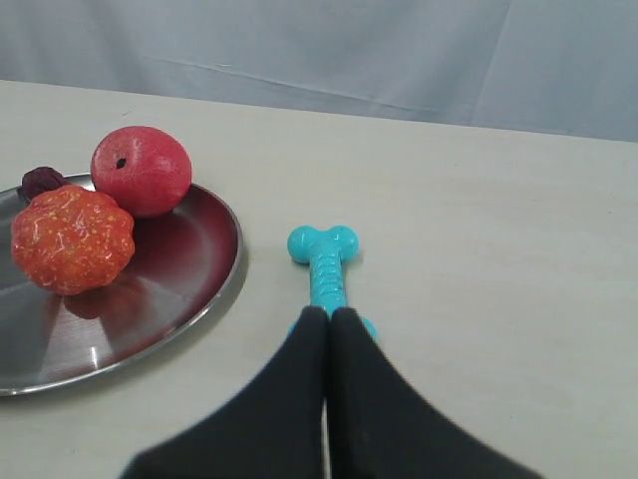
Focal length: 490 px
Q: Hit the red apple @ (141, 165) sideways toward the nearest side edge of the frame. Which way is that, left or right?
A: Left
Q: To crop the red apple out of the photo while keeping the orange-red lumpy toy, which edge should you trim from: bottom or top?
A: Top
